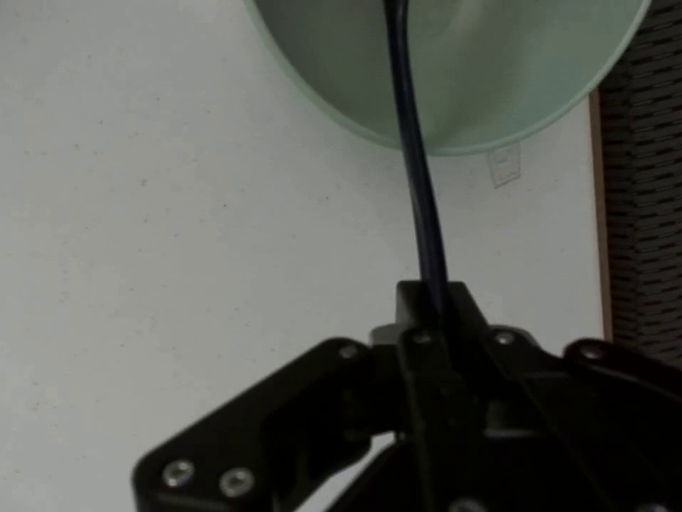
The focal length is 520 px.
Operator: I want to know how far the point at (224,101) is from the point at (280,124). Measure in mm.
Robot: Around 26 millimeters, point to point.
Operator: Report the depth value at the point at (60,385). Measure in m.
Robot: Estimated at 0.250 meters.
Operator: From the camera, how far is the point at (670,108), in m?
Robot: It's roughly 0.351 meters from the lens.
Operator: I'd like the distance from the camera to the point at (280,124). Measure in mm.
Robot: It's 237 millimeters away.
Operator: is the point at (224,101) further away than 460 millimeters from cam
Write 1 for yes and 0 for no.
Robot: 0
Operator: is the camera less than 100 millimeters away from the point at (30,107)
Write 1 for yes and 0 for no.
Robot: 0
